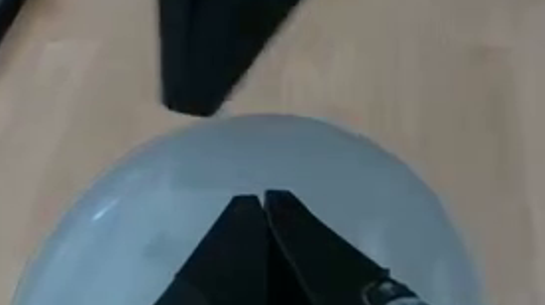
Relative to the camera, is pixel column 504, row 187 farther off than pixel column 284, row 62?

No

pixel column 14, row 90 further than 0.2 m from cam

Yes

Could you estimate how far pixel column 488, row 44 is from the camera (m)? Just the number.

0.353

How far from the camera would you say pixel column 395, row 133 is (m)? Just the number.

0.328

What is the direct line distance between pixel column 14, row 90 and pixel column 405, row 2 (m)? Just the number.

0.244

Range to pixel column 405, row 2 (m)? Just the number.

0.379

